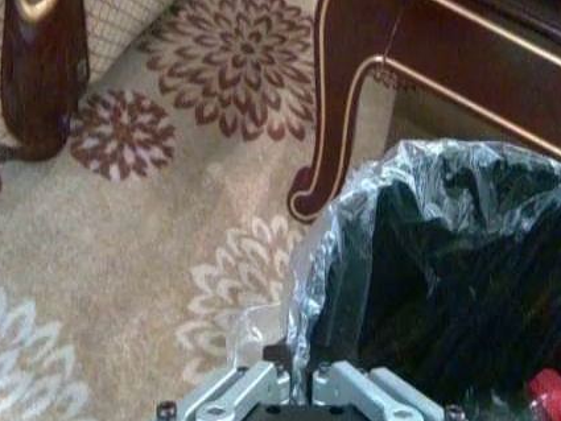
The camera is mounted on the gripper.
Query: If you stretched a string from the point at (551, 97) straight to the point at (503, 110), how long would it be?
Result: 6.0 cm
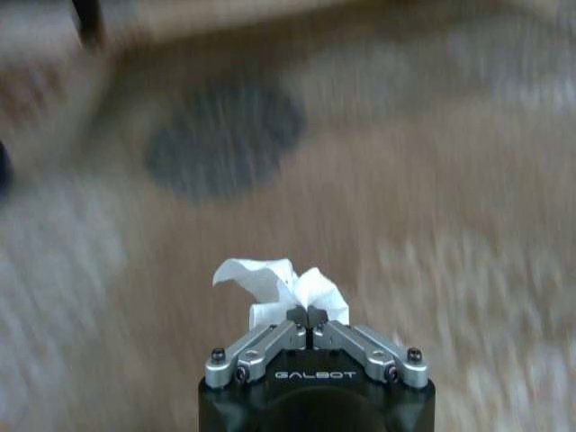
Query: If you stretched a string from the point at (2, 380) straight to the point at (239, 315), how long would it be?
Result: 28.4 cm
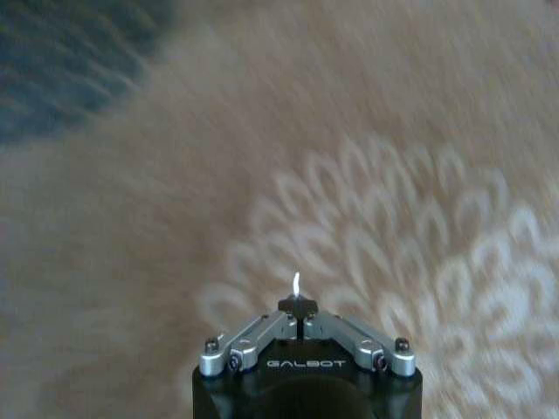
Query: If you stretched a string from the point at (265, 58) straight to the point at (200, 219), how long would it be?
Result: 22.0 cm
